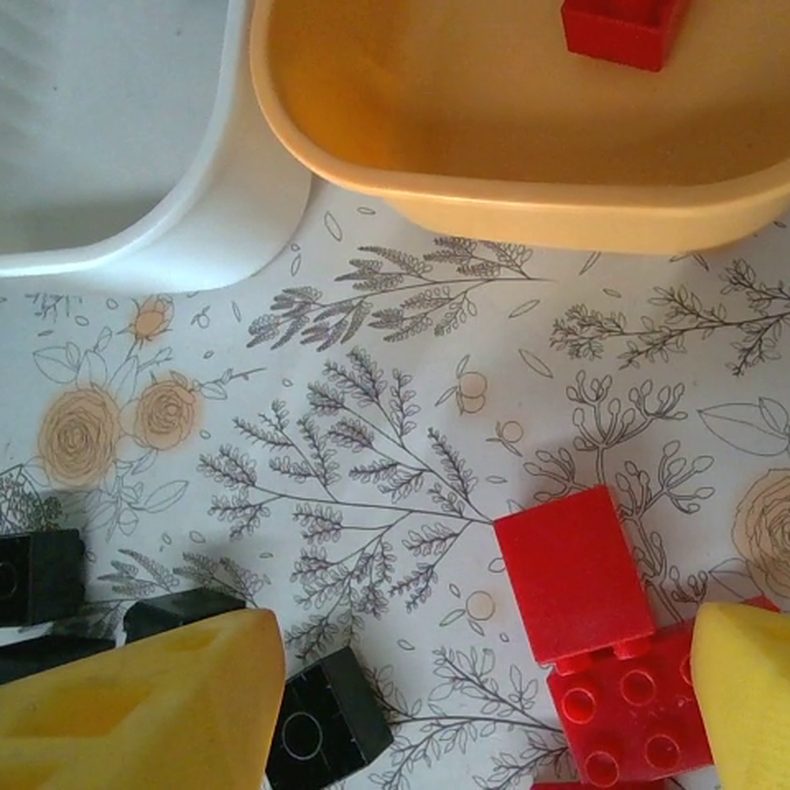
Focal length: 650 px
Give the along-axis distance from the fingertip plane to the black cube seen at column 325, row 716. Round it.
The black cube seen at column 325, row 716: 6 centimetres.
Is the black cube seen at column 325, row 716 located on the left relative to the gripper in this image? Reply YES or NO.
YES
